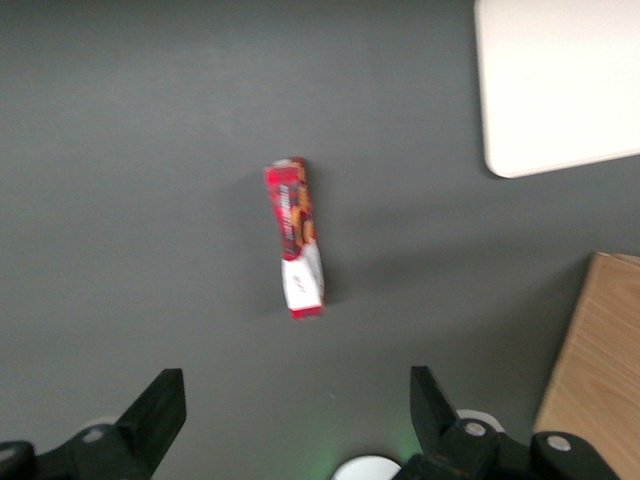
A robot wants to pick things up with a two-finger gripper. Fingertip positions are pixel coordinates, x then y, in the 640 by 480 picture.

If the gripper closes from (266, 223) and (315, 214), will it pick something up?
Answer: Yes

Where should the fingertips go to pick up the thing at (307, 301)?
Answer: [[267, 238], [317, 230]]

